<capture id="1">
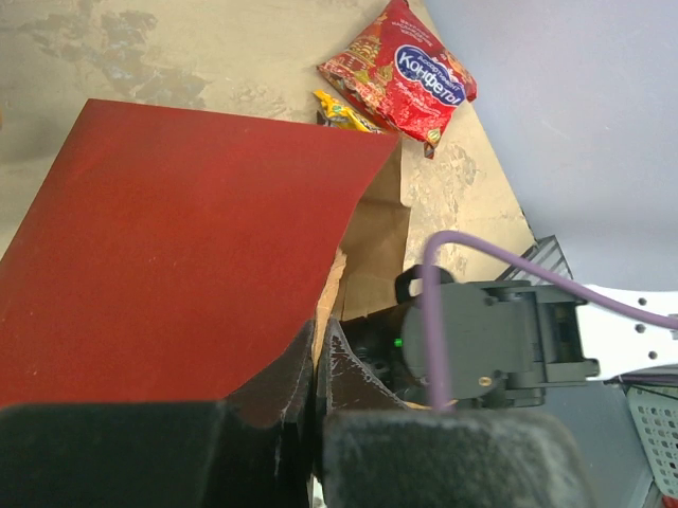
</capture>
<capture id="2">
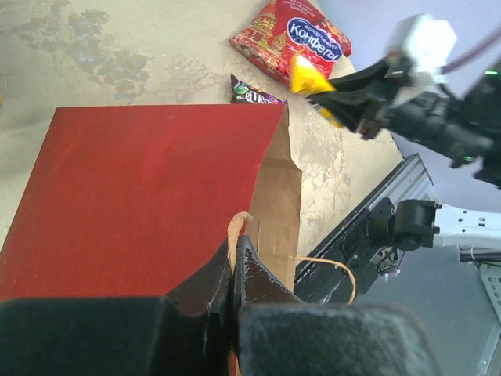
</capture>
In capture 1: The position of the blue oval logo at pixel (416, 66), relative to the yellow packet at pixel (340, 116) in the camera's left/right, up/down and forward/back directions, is 108 mm right, 88 mm up and 45 mm forward.
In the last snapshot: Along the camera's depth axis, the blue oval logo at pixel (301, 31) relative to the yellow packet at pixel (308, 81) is farther.
